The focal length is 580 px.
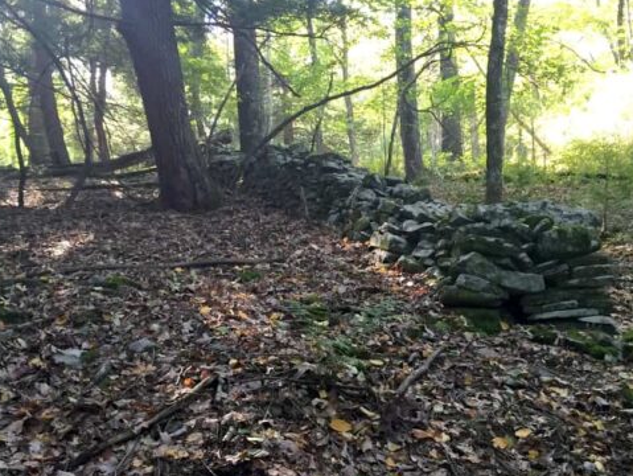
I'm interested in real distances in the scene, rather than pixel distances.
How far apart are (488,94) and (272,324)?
590 cm

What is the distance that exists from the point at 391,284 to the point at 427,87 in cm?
1095

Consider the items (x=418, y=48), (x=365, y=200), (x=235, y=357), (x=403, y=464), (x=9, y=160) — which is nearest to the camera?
(x=403, y=464)

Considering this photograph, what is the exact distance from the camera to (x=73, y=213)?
895cm

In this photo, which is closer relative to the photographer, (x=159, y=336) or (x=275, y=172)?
(x=159, y=336)

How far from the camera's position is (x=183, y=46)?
1390cm

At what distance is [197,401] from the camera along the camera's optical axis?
3.55 meters

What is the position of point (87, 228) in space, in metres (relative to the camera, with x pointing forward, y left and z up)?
(7.91, 3.16, 0.14)

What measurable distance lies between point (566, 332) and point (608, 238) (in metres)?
4.33

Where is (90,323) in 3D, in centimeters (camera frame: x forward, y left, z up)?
(442, 175, -66)

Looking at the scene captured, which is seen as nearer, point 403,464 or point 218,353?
point 403,464

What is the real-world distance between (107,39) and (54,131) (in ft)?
11.8

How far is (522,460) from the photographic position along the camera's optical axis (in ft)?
11.6

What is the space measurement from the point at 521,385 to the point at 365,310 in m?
1.46

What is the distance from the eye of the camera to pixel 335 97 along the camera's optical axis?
30.4 feet

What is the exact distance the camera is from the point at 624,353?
5.00 meters

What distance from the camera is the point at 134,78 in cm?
1359

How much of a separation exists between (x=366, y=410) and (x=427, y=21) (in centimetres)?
1054

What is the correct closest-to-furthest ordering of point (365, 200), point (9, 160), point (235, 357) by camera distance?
point (235, 357), point (365, 200), point (9, 160)

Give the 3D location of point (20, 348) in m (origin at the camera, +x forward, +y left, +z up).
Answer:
(3.89, 2.03, -0.76)

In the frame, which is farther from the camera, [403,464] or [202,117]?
[202,117]

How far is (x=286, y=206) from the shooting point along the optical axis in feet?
32.0

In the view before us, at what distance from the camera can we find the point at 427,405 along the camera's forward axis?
3.90m
